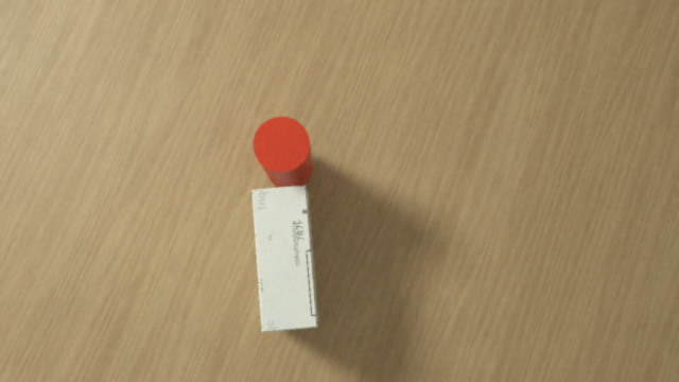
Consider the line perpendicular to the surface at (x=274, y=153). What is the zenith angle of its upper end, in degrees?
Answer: 0 deg
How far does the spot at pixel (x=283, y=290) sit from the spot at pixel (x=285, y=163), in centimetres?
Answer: 8 centimeters
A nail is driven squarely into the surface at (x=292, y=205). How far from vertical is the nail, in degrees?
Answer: 0 deg
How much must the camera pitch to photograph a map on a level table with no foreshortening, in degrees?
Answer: 8 deg
